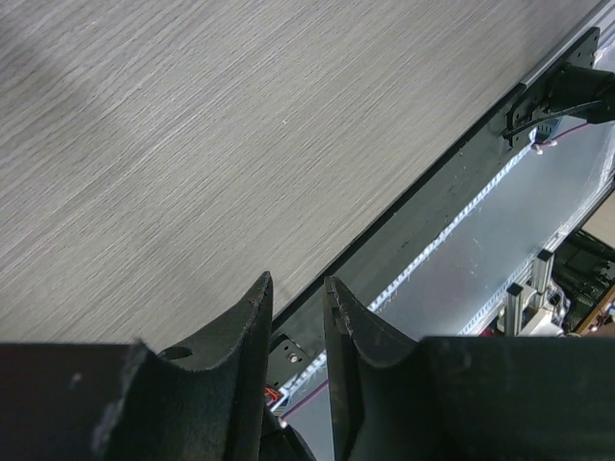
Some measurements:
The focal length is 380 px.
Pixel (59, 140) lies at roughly 21.9 centimeters from the camera.
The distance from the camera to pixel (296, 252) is 38.4 centimeters.
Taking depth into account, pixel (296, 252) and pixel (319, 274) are 5.3 centimeters apart.
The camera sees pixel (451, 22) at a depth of 36.4 centimeters.
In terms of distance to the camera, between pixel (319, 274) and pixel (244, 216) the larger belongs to pixel (319, 274).
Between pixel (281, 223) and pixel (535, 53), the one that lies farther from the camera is pixel (535, 53).
